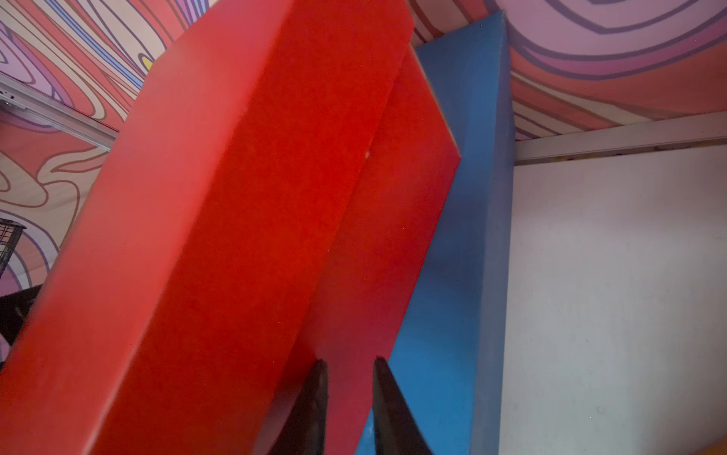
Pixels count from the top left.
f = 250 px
Depth to the red shoebox at x=216, y=216, please.
a. 5.9 centimeters
b. 10.2 centimeters
c. 3.3 centimeters
d. 1.9 centimeters
a
Can you tell how much farther the camera is from point x=404, y=388 than from point x=351, y=178?
a. 5.2 centimeters
b. 10.3 centimeters
c. 2.6 centimeters
d. 20.4 centimeters
a
Distance from camera: which is greater, the blue shoebox at x=464, y=236 or point x=585, y=232?
a. the blue shoebox at x=464, y=236
b. point x=585, y=232
b
Figure out whether point x=224, y=292 or point x=487, y=184 is nearer the camera.
a. point x=487, y=184
b. point x=224, y=292
b
Estimate the distance that separates the blue shoebox at x=464, y=236 and the red shoebox at x=216, y=216.
a. 12.4 centimeters
b. 8.7 centimeters
c. 6.1 centimeters
d. 17.7 centimeters
a
Give the depth of point x=417, y=216 relative to the camera.
a. 21.5 centimeters
b. 59.7 centimeters
c. 12.9 centimeters
d. 35.8 centimeters
c
